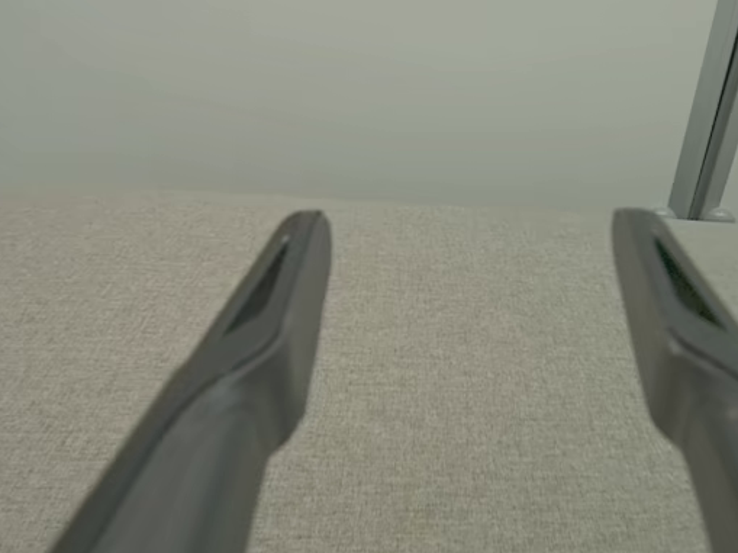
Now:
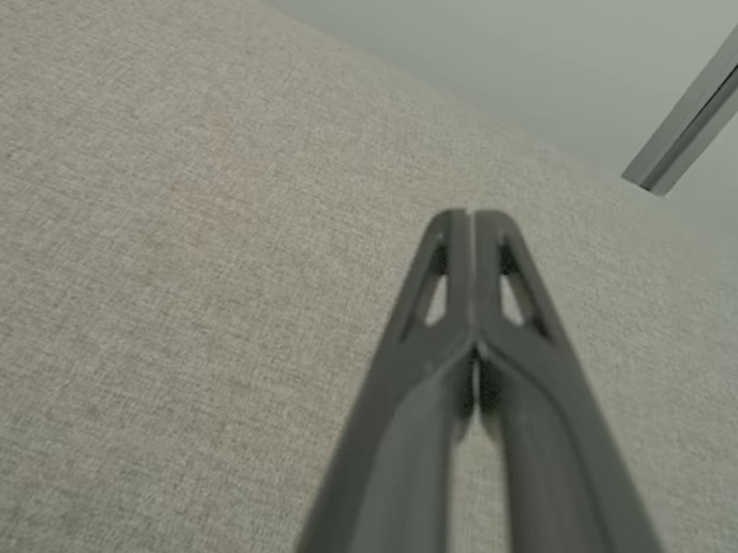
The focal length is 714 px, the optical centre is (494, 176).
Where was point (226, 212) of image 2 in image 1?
hidden
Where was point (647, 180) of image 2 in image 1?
[693, 203]
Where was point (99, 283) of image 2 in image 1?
hidden
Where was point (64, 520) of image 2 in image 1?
out of view
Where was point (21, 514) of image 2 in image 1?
out of view
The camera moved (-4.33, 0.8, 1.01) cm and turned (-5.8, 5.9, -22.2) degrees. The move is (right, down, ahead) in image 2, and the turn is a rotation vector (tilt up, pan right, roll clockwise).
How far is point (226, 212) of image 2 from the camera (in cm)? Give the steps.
Same point in image 1: hidden, so can't triangulate
Depth by eye ≈ 26.5 cm
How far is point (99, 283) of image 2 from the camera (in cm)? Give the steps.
Same point in image 1: hidden, so can't triangulate
Depth by eye ≈ 21.5 cm
